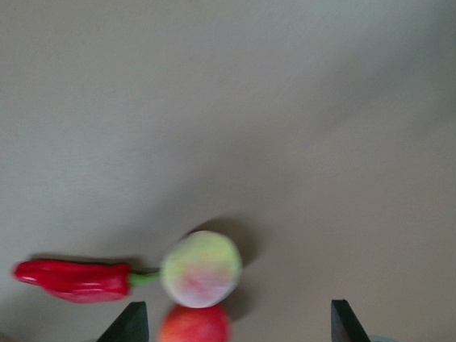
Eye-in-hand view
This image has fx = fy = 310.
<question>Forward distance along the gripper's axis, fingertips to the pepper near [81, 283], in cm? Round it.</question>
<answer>~18 cm.</answer>
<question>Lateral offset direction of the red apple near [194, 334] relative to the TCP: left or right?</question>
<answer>Left.</answer>
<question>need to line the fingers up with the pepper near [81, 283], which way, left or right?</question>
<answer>Left.</answer>
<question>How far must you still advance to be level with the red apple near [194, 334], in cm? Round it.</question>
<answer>~15 cm.</answer>
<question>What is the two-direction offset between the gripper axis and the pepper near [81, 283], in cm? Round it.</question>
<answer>Left: 19 cm; down: 6 cm.</answer>
